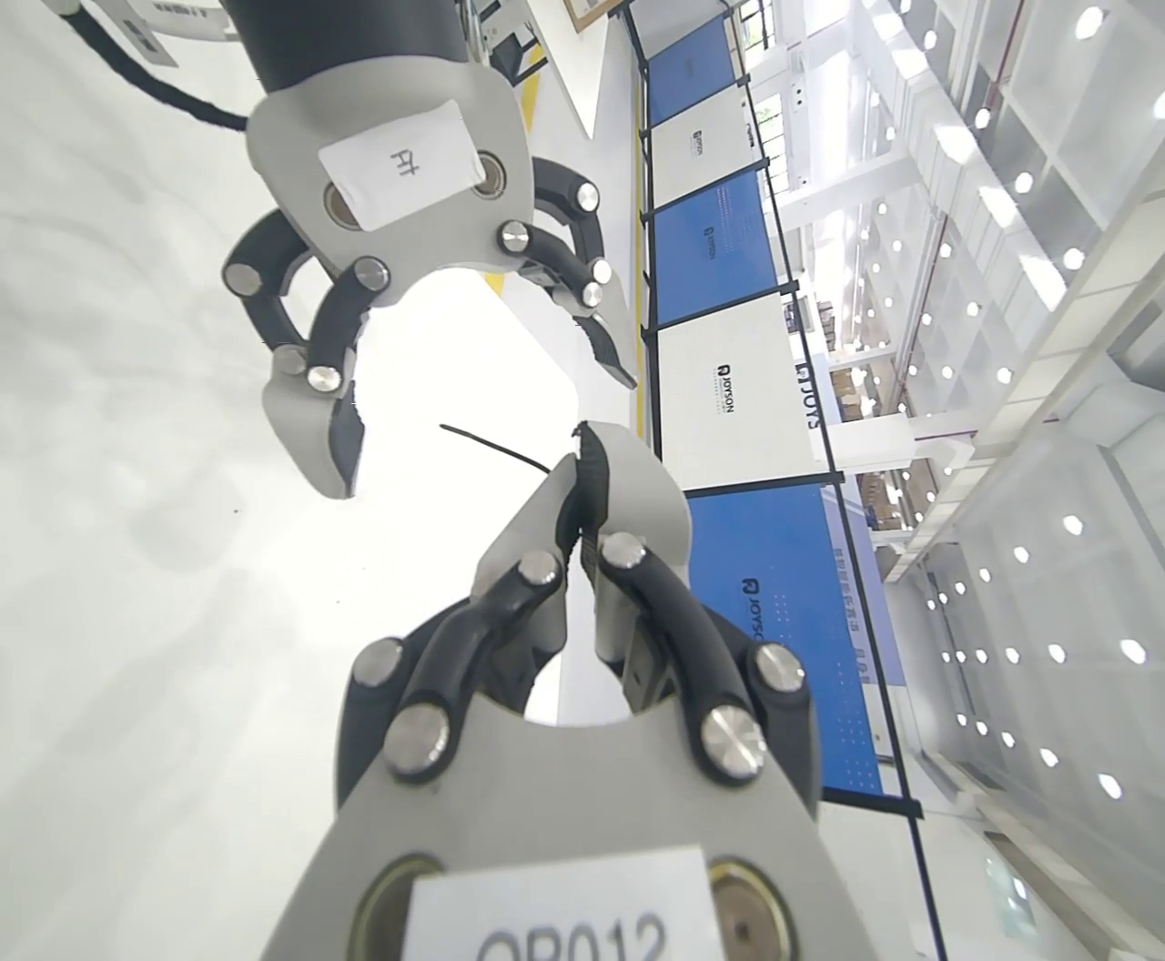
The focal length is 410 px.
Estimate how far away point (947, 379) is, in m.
5.005
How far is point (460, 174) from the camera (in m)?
0.119
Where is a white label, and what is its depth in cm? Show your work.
Position in the image: (398, 168)
Endpoints: (340, 192), (471, 138)
Size in pixels = sqrt((471 - 340)**2 + (192 - 138)**2) = 142 px
Physical size ~ 4.0 cm
Distance from the camera = focal length * physical size / size in pixels = 410 * 4.0 / 142 = 11.5 cm
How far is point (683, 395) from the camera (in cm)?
278.0
